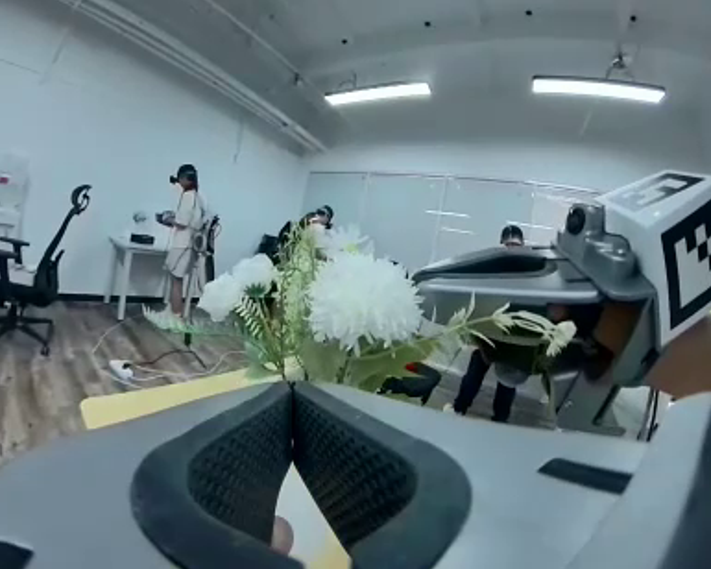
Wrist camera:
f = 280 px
Compared with the point at (91, 331), is the point at (436, 202) farther from the camera?
Answer:
Yes
Give the 3D distance separating the point at (82, 322) and the point at (98, 183). I need it in metres. Reply in plain English.
Answer:
approx 1.59 m
For the point at (394, 133) and the point at (551, 191), how much farther from the camera is the first in metres? Reply in plain English.
Answer:
Depth difference is 0.83 m.
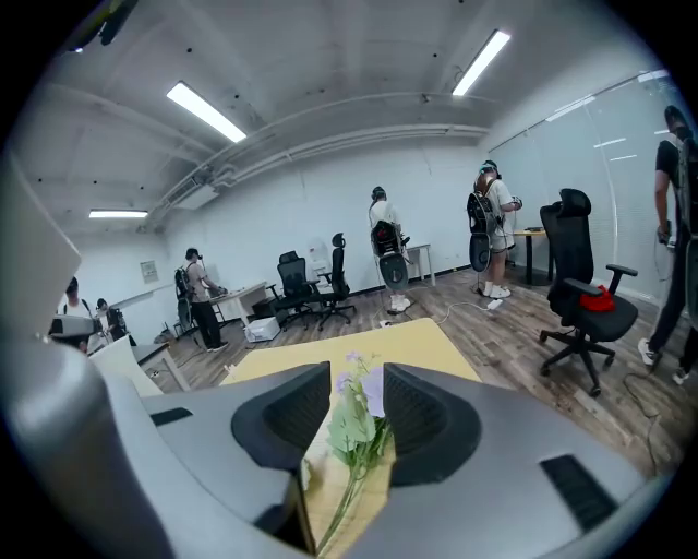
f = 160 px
Give the 3D distance separating the point at (286, 224) and the point at (204, 332). I need it in metres. Reply in plain English.
Answer:
approx 2.77 m
For the point at (286, 224) and the point at (502, 263), how much farther from the camera is the first in metres? Reply in plain English.
Answer:
Depth difference is 1.53 m.
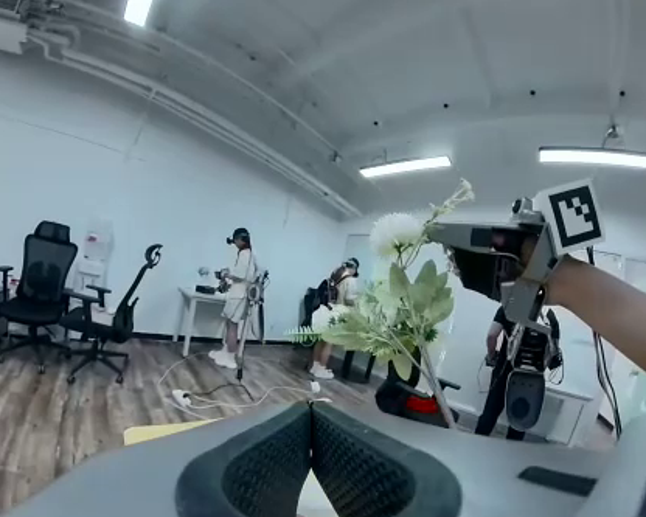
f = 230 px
Give the 3D distance separating the point at (303, 75) and the point at (258, 247). I need it in metres. Reply in plain English.
Answer:
approx 2.91 m
For the point at (368, 159) and the point at (303, 75), how much farther from the camera is the first in metres? Reply in plain English.
Answer:
Depth difference is 1.50 m.
